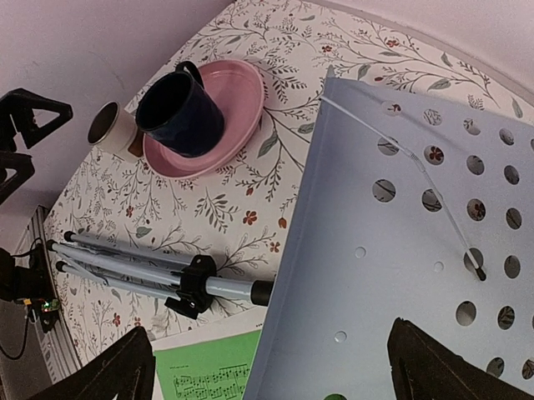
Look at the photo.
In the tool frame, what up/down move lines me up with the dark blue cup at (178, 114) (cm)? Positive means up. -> 4.6
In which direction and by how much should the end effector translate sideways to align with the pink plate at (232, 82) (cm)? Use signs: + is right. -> -5.2
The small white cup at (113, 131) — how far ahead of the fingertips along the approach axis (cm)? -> 30.4
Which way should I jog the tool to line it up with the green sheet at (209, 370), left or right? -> left
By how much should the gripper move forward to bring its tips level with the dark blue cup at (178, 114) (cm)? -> 23.8
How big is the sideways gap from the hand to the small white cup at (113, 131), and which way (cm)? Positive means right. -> -22.0
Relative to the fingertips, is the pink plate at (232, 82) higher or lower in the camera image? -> Higher.
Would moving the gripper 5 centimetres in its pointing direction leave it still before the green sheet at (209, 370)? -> Yes.
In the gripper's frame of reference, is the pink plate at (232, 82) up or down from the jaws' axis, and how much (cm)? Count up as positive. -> 7.4
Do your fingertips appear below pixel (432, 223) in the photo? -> Yes.
